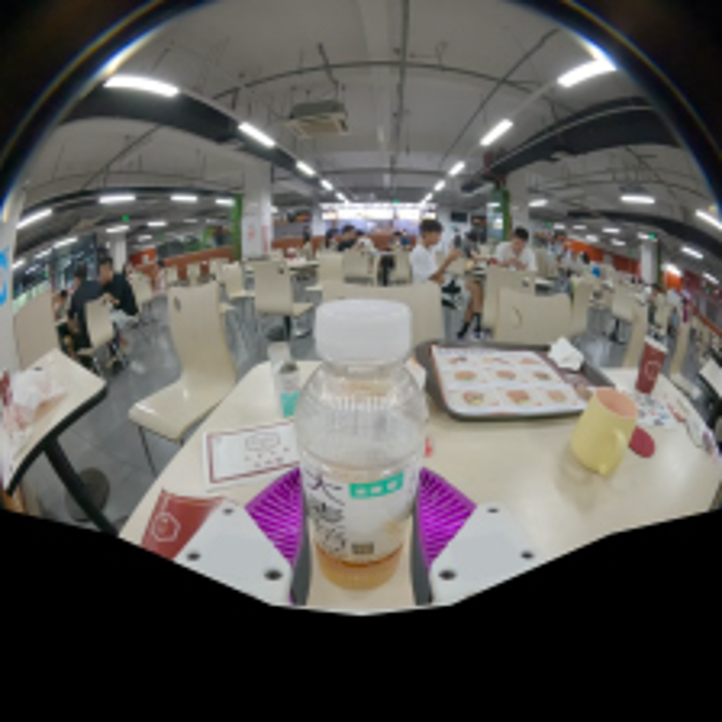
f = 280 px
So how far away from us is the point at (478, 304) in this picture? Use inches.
approx. 94.4 in

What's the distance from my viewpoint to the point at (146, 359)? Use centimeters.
approx. 263.9 cm

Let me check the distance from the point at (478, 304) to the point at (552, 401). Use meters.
approx. 2.198 m

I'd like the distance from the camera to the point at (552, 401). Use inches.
approx. 16.1 in

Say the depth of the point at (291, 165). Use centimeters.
approx. 505.0 cm

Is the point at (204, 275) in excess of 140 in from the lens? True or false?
true

